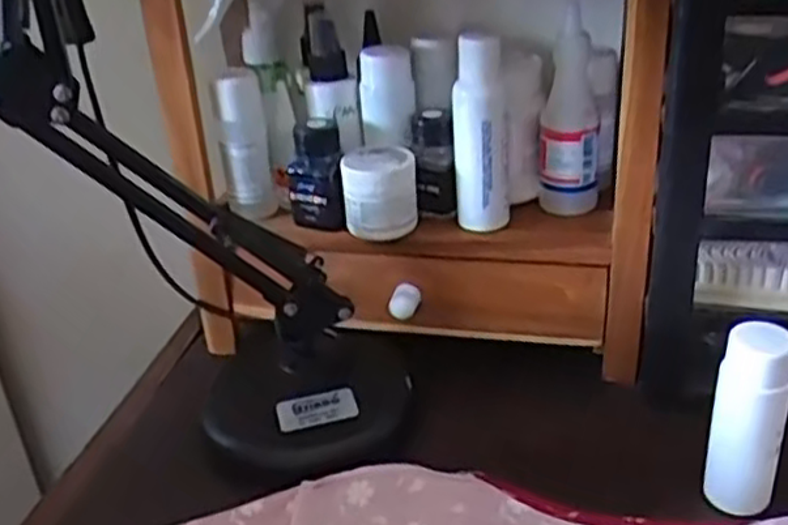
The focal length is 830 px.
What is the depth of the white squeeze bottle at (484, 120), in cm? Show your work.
Opposite edges: (475, 32), (484, 233)
Actual span ≈ 13.2 cm
Span in pixels = sqrt((484 - 475)^2 + (233 - 32)^2) = 201 px
Distance from the camera = focal length * actual span / span in pixels = 830 * 13.2 / 201 = 54.5 cm
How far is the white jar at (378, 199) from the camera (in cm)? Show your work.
Opposite edges: (378, 146), (378, 242)
Actual span ≈ 6.5 cm
Span in pixels = 242 - 146 = 96 px
Distance from the camera = focal length * actual span / span in pixels = 830 * 6.5 / 96 = 56.2 cm
